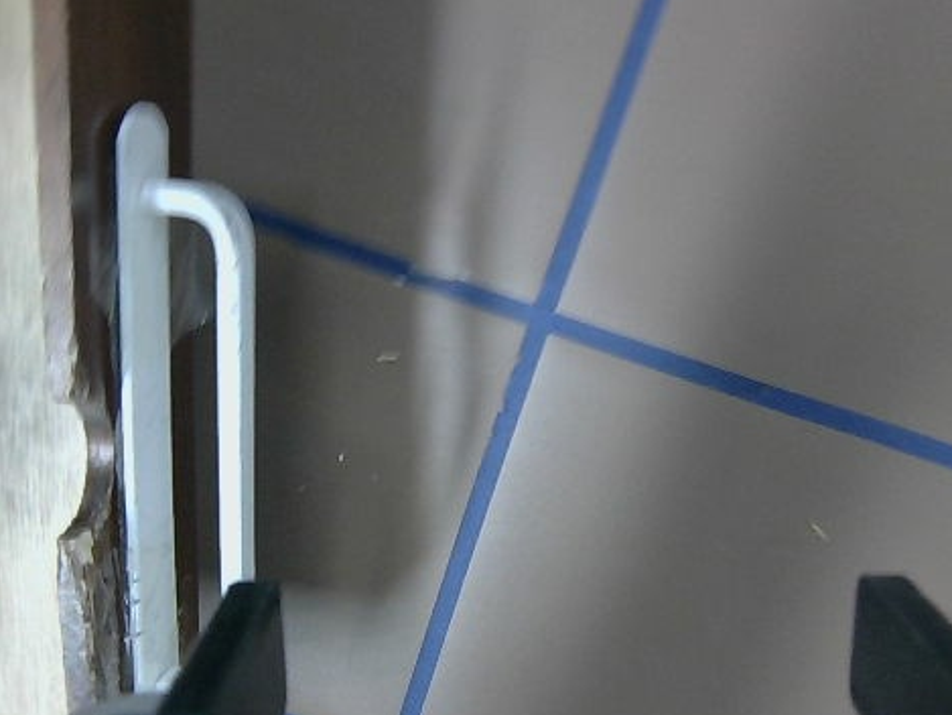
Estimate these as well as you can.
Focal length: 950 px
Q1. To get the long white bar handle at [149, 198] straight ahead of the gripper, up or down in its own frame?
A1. Up

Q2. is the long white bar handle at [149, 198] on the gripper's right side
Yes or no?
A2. No

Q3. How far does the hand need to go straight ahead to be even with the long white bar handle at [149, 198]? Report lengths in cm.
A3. 12.7 cm

